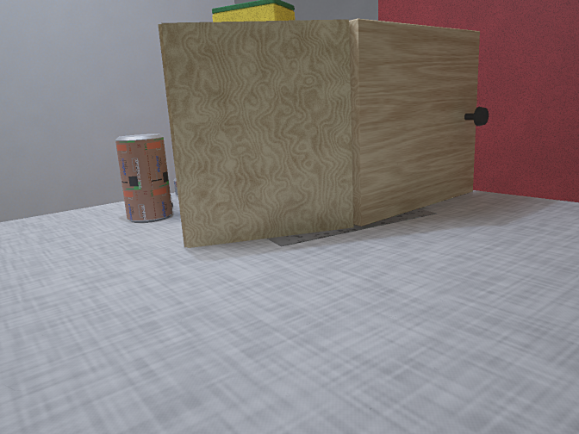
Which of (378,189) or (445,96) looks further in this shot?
(445,96)

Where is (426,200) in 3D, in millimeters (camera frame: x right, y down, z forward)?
(191, -24, 627)

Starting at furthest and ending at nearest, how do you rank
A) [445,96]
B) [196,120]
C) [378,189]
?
[445,96], [378,189], [196,120]

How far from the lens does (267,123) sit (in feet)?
1.633

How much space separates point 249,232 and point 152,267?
119 mm

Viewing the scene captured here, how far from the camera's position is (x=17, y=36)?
89.5cm

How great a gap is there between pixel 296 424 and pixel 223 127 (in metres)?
0.343

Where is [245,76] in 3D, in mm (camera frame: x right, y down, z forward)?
(-47, -151, 481)

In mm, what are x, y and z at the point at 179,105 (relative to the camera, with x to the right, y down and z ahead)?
(-116, -118, 471)

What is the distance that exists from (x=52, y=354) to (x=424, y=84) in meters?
0.512

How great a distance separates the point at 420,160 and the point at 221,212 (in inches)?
11.01

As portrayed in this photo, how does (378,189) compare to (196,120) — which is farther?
(378,189)

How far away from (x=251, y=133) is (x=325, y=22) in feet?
0.472

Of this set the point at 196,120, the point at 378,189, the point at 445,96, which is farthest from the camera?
the point at 445,96

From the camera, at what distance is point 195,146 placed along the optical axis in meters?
0.484

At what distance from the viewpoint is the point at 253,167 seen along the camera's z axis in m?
0.505

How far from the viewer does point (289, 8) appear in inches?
22.13

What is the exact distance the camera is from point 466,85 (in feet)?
2.126

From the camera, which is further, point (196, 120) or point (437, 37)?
point (437, 37)

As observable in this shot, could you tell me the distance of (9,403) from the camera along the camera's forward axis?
0.246 m

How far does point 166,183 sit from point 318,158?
24.7cm

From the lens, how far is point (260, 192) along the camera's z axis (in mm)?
513

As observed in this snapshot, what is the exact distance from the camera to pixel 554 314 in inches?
12.31
